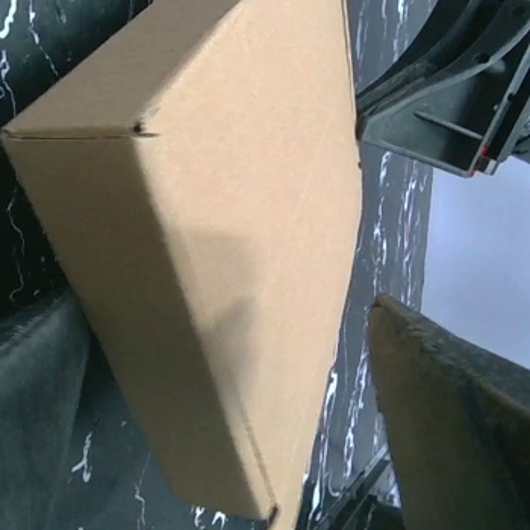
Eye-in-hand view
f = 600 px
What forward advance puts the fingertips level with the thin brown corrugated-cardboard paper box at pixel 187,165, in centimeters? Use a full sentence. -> Ignoring sideways offset, the thin brown corrugated-cardboard paper box at pixel 187,165 is ahead of the fingertips along the tool axis by 1.2 cm.
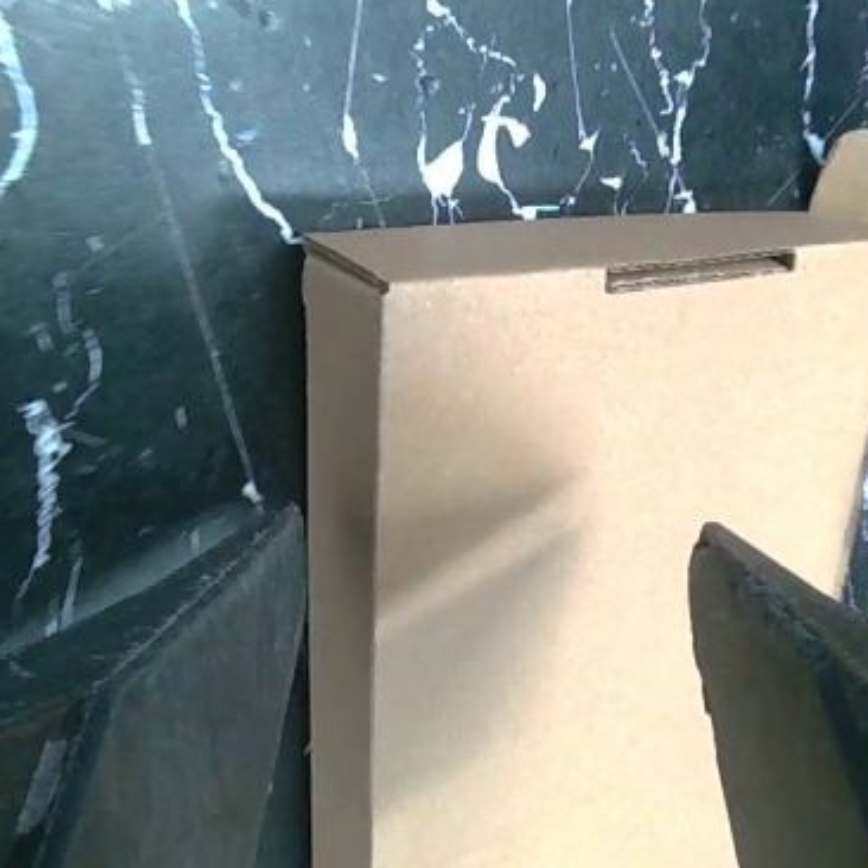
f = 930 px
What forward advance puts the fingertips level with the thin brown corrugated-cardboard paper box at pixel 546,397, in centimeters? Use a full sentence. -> Ignoring sideways offset, the thin brown corrugated-cardboard paper box at pixel 546,397 is ahead of the fingertips along the tool axis by 2.0 cm.
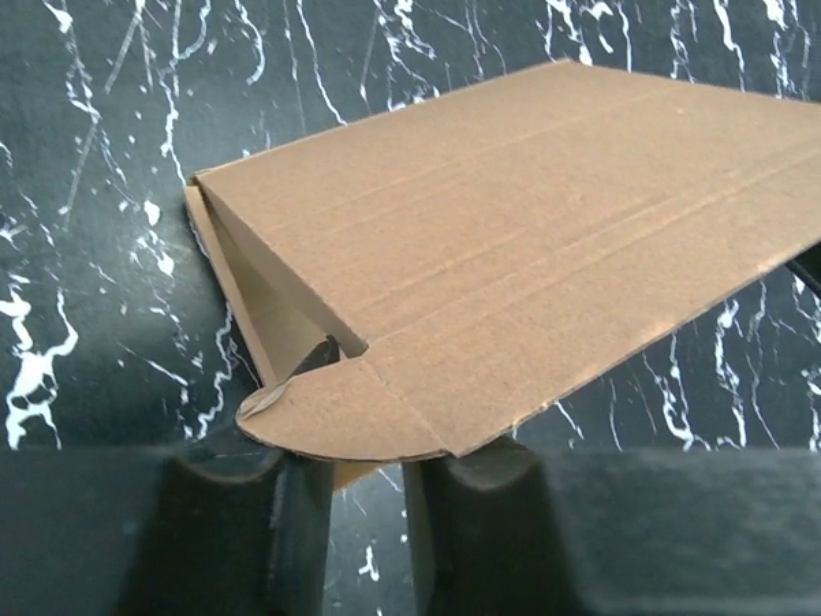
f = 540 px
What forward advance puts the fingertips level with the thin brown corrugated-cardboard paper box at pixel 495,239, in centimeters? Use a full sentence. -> Ignoring sideways offset, the thin brown corrugated-cardboard paper box at pixel 495,239 is ahead of the fingertips along the tool axis by 1.3 cm.
